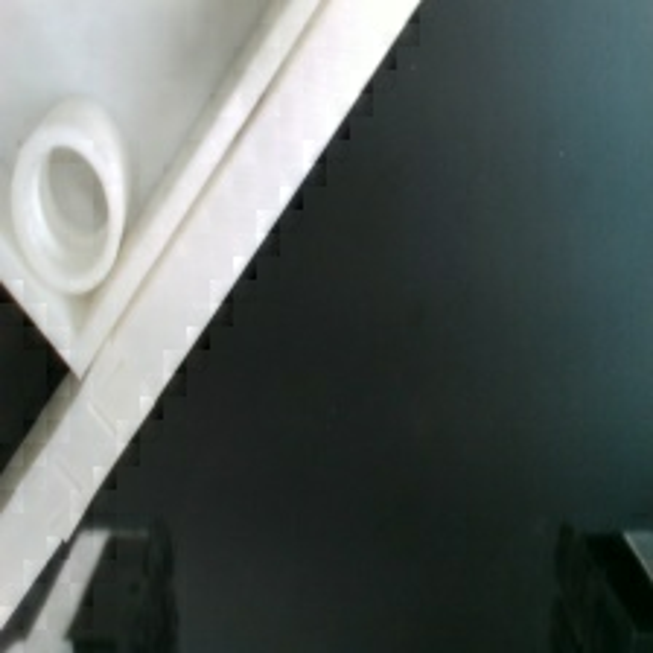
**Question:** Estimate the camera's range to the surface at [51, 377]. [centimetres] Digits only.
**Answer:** 19.5

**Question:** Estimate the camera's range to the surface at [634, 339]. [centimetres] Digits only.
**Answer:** 26.4

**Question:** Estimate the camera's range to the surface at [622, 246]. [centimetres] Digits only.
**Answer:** 24.5

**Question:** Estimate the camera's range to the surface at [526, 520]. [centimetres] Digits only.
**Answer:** 28.4

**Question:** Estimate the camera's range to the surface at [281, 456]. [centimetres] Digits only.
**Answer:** 23.2

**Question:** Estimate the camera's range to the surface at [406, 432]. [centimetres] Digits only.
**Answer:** 24.6

